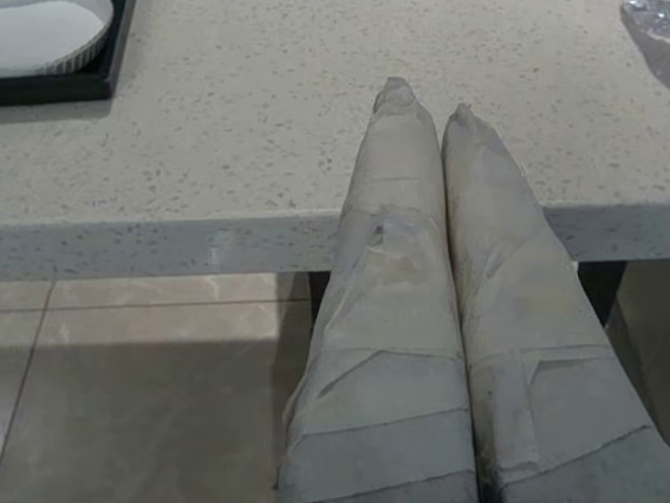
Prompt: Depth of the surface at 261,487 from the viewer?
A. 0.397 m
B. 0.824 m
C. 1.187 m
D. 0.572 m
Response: C.

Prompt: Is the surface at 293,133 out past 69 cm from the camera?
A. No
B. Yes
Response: A.

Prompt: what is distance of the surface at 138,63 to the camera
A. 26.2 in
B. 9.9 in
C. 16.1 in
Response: C.

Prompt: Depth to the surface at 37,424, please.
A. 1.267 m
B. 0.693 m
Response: A.

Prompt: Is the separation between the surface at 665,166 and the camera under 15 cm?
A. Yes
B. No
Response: B.

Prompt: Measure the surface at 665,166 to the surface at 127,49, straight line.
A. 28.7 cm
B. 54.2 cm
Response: A.

